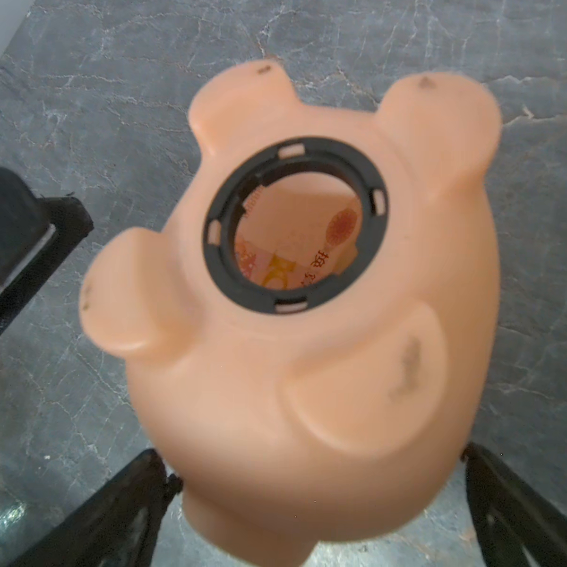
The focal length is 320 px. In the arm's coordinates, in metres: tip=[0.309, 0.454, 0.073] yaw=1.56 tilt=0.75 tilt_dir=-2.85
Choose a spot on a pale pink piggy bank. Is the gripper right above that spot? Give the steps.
Pale pink piggy bank: pixel (312, 344)
Going straight down, the gripper lands at: (348, 429)
Gap right in the image ≈ 0.011 m, ignoring height (the point only appears left of the landing spot because of the viewpoint)
Gap up in the image ≈ 0.030 m
Image right, in the arm's axes = (cos(yaw), sin(yaw)) = (cos(1.56), sin(1.56)) = (0.011, 1.000)
Image up, in the arm's axes = (-sin(yaw), cos(yaw)) = (-1.000, 0.011)
Move = gap right * image right + gap up * image up = 0.011 * (0.011, 1.000) + 0.030 * (-1.000, 0.011) = (-0.030, 0.011) m
New position = tip + move = (0.309, 0.454) + (-0.030, 0.011) = (0.279, 0.465) m
Distance to move = sqrt((-0.030)^2 + 0.011^2) = 0.032 m
Lined up (within 0.02 m)? 0.032 >= 0.02, so no
